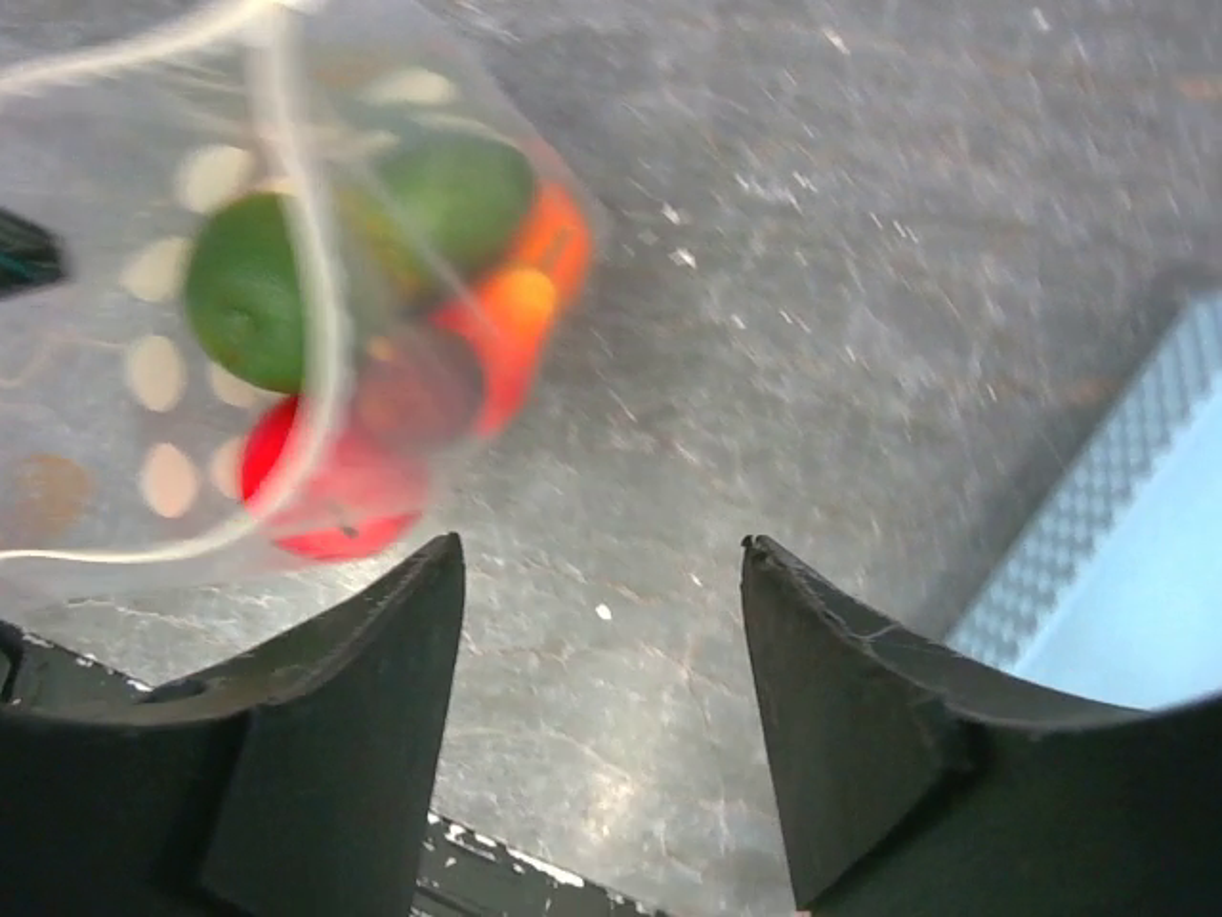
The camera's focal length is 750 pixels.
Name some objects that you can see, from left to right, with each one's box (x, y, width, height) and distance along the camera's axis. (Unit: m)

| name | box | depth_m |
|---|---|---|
| green avocado | [183, 193, 123, 201] | 0.267 |
| light blue plastic bin | [949, 296, 273, 413] | 0.406 |

